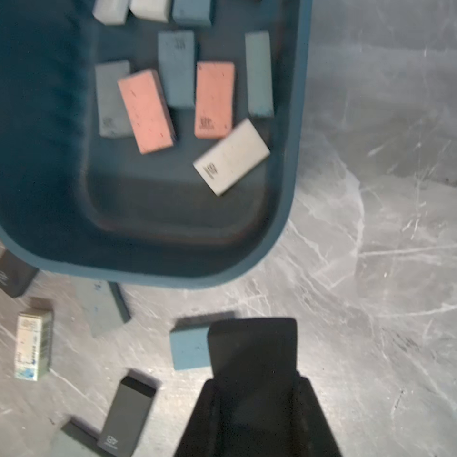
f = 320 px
[request] Which way should the camera pan to bring the dark eraser @ column 134, row 395 to the centre of the view, right or left?
[reply] left
[request] If you spun the picture half a turn, which of the light blue eraser @ column 191, row 13 or the dark eraser @ column 134, row 395 would sit lower in the frame?
[reply] the light blue eraser
[request] On a mirror-reversed display of this view, which side of the black eraser @ column 10, row 274 would the dark eraser @ column 134, row 395 show up on, left or right?
[reply] left
[request] A curtain drawn across the picture starting from the right side would cover which first, the black eraser @ column 10, row 274 or the light blue eraser @ column 191, row 13?
[reply] the light blue eraser
